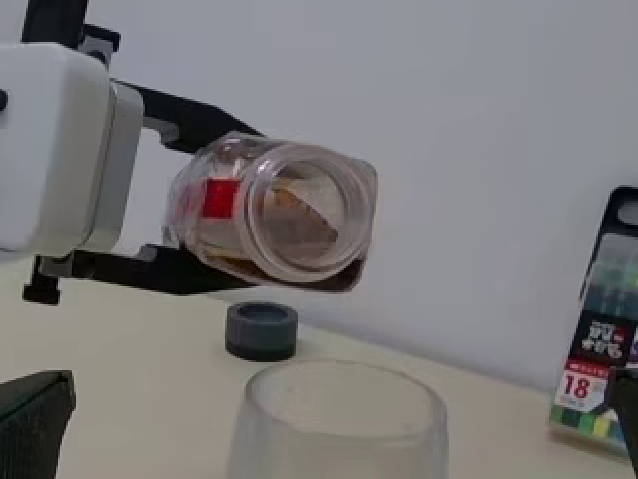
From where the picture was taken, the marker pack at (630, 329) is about 57.5 centimetres away.
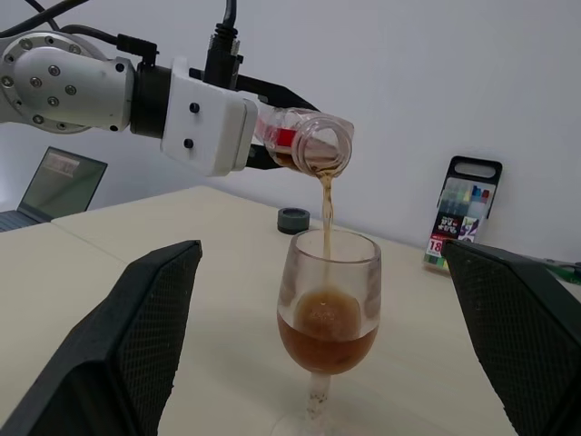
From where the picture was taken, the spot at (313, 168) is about 23.7 centimetres away.
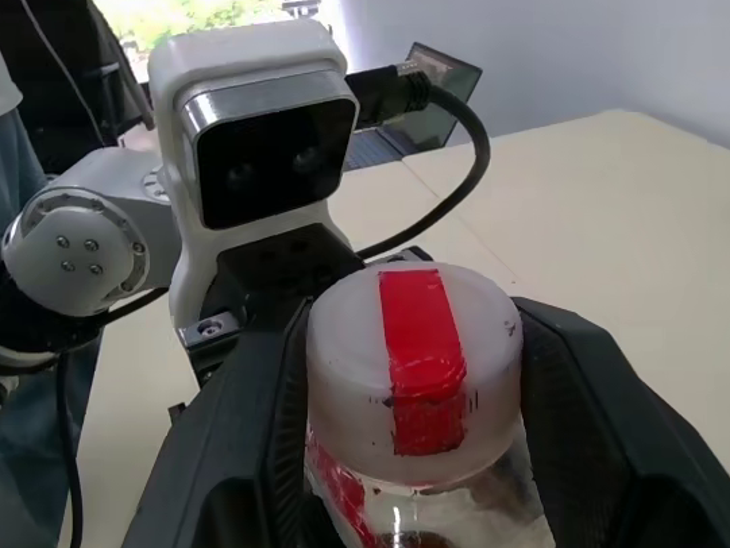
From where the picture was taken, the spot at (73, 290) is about 22.6 centimetres away.
